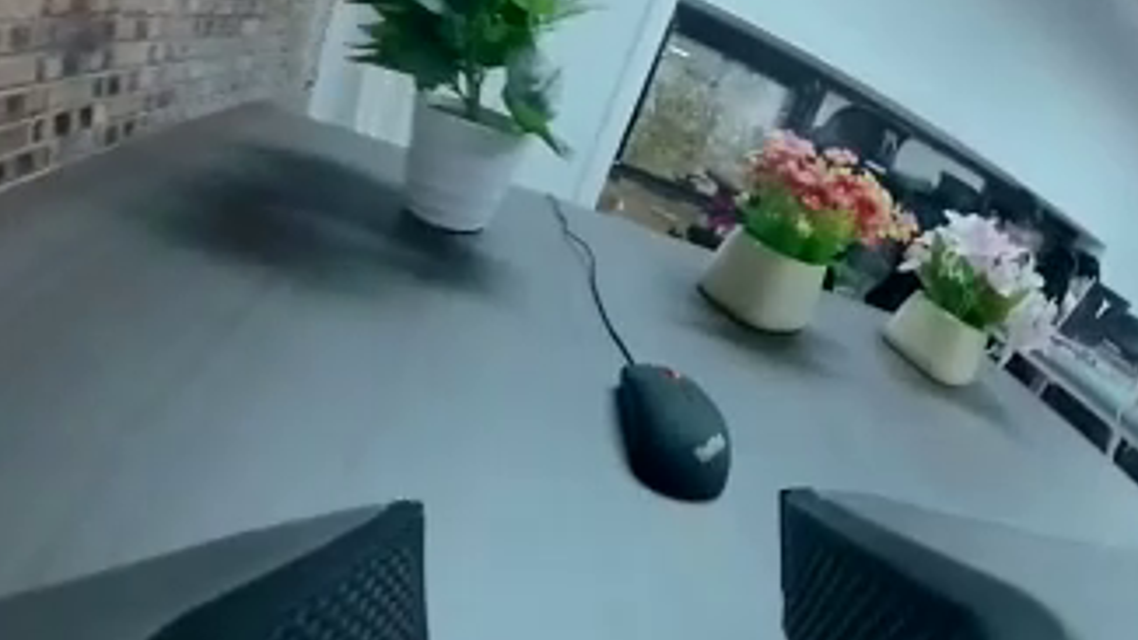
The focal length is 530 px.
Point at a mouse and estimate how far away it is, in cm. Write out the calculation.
Position in the image: (677, 431)
Edge pixels: (625, 431), (726, 431)
Apparent size = 726 - 625 = 101 px
Actual size ≈ 5.6 cm
Distance = focal length * actual size / apparent size = 530 * 5.6 / 101 = 29.4 cm
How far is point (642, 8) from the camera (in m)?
2.214
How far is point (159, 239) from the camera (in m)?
0.284
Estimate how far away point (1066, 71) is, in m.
2.496
